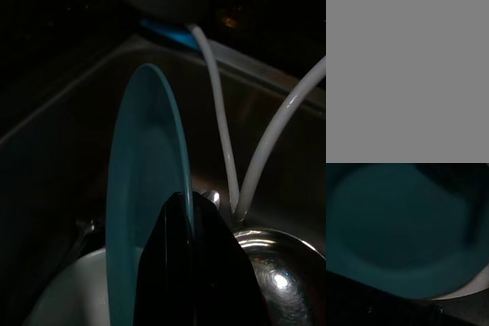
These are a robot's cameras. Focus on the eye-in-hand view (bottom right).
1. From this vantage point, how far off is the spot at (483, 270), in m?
approx. 0.328 m
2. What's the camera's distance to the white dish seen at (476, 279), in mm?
approx. 333 mm
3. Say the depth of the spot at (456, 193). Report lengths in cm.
approx. 30.8 cm
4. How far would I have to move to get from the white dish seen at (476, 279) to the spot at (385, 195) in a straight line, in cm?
approx. 12.7 cm
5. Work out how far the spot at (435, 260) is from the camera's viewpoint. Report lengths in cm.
approx. 34.8 cm
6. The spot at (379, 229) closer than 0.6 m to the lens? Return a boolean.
true
